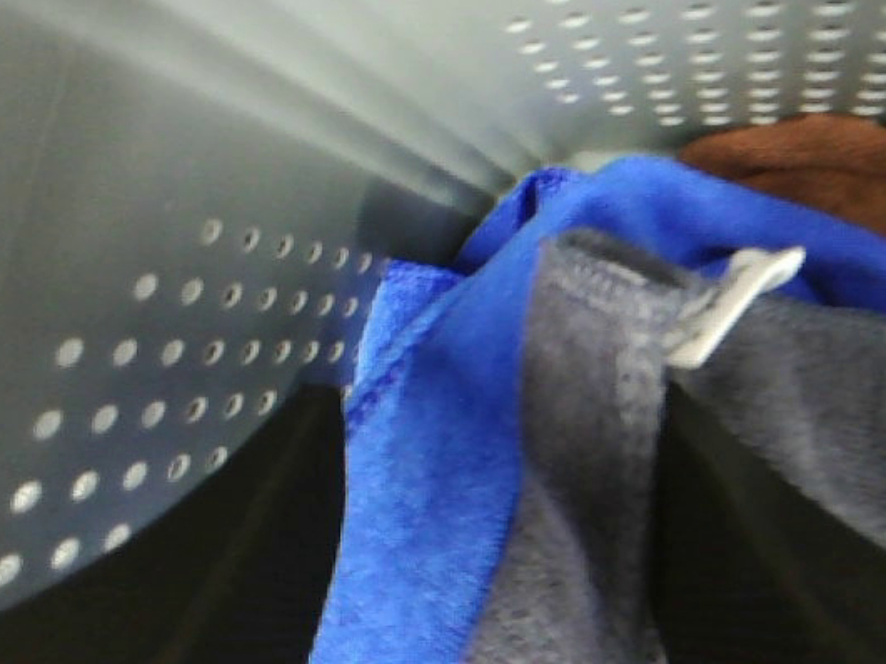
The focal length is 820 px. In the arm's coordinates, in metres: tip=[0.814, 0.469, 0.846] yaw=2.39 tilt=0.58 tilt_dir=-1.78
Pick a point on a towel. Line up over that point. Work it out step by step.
Towel: at (603, 432)
Where the gripper would land: (510, 431)
Error right in the picture ≈ 0.018 m
Error up in the picture ≈ 0.002 m
Picture right, in the arm's axes = (cos(yaw), sin(yaw)) = (cos(2.39), sin(2.39)) = (-0.731, 0.683)
Picture up, in the arm's axes = (-sin(yaw), cos(yaw)) = (-0.683, -0.731)
Move = error right × picture right + error up × picture up = 0.018 × (-0.731, 0.683) + 0.002 × (-0.683, -0.731) = (-0.015, 0.011) m
Goal = tip + move = (0.814, 0.469) + (-0.015, 0.011) = (0.799, 0.480) m
Distance to move = √((-0.015)² + 0.011²) = 0.019 m
Lined up to begin with (within 0.02 m)? 0.019 < 0.02, so yes
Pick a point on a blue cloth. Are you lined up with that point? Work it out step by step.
Blue cloth: at (427, 466)
Where the gripper would land: (510, 431)
Error right in the picture ≈ -0.015 m
Error up in the picture ≈ -0.007 m
Picture right, in the arm's axes = (cos(yaw), sin(yaw)) = (cos(2.39), sin(2.39)) = (-0.731, 0.683)
Picture up, in the arm's axes = (-sin(yaw), cos(yaw)) = (-0.683, -0.731)
Move = error right × picture right + error up × picture up = -0.015 × (-0.731, 0.683) + (-0.007) × (-0.683, -0.731) = (0.016, -0.005) m
Goal = tip + move = (0.814, 0.469) + (0.016, -0.005) = (0.830, 0.464) m
Distance to move = √(0.016² + (-0.005)²) = 0.017 m
Lined up (within 0.02 m)? 0.017 < 0.02, so yes
